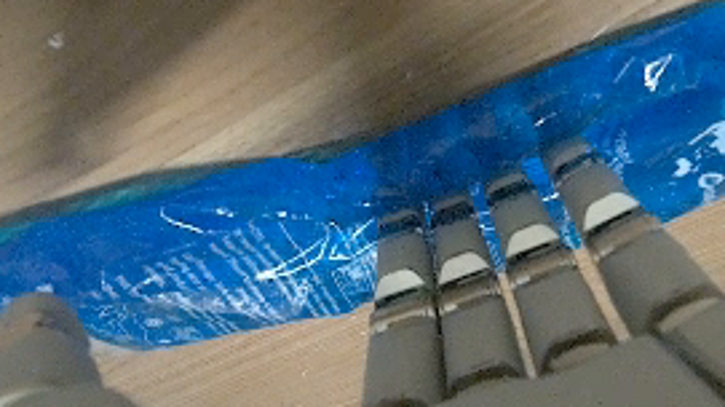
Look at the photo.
the spot at (573, 113) camera range - 12.4 centimetres
the spot at (244, 368) range from camera - 25.1 centimetres
the spot at (389, 97) z distance from camera - 13.5 centimetres
the spot at (30, 255) compared to the spot at (557, 103), nearer - the spot at (557, 103)
the spot at (212, 89) camera depth - 12.9 centimetres
